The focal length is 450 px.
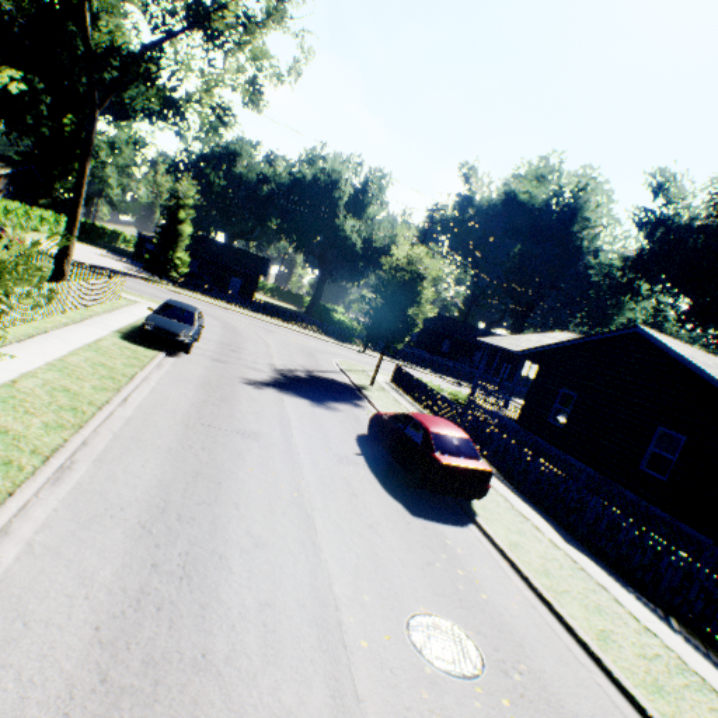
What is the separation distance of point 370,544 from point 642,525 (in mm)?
13231

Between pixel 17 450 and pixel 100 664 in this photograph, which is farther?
pixel 17 450

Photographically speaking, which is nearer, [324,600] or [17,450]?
[324,600]

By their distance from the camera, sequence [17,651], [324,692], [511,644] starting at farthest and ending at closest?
[511,644] → [324,692] → [17,651]

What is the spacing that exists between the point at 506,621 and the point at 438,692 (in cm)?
249

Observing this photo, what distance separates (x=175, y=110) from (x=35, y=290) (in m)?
11.3

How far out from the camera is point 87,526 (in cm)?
594

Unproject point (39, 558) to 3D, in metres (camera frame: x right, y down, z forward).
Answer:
(-3.78, 2.37, 5.12)

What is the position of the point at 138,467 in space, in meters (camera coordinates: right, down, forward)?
(-3.98, 1.96, 7.89)

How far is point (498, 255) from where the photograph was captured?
7479 centimetres

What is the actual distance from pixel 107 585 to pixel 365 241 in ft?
180

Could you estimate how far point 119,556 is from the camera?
5.62 m

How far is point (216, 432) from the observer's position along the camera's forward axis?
1075 cm

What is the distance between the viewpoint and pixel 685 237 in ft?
117

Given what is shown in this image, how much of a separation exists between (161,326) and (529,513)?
45.2ft

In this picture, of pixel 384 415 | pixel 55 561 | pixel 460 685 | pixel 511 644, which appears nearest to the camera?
pixel 55 561

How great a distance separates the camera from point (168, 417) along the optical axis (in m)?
10.6

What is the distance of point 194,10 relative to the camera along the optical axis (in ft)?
67.6

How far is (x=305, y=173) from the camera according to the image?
201 feet

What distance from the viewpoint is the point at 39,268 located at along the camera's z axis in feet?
14.2

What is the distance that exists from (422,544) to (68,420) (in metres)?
7.35

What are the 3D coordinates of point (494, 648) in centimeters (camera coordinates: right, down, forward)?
(197, 424, 656)

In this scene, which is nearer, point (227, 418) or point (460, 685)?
point (460, 685)
